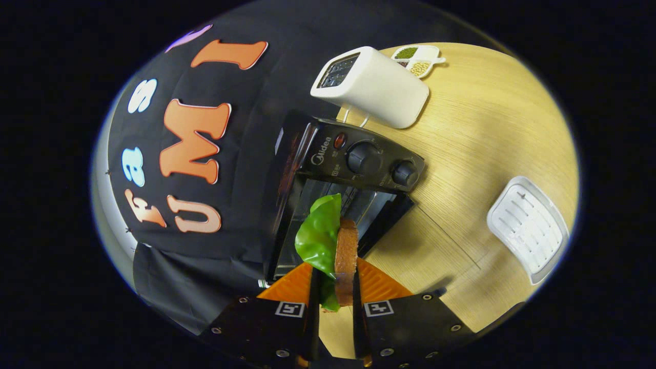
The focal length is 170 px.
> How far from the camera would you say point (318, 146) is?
14.2 cm
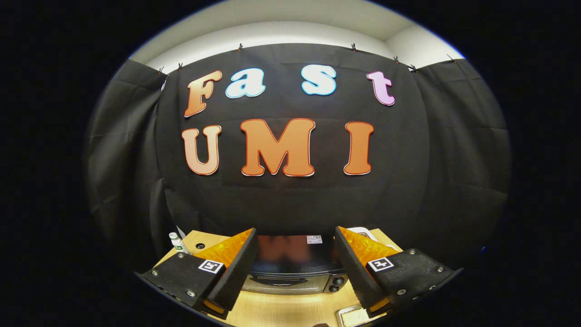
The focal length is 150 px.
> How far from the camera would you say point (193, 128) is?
66.0 cm
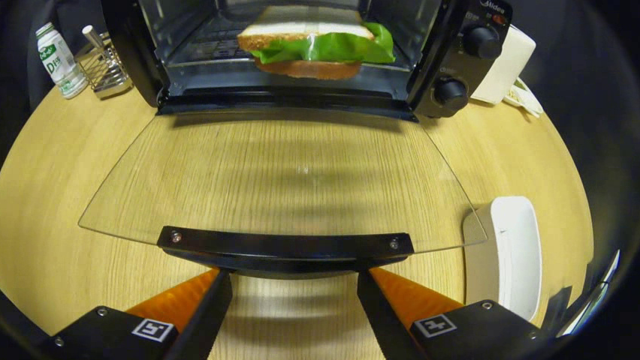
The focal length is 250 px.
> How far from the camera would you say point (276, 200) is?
18.9 cm
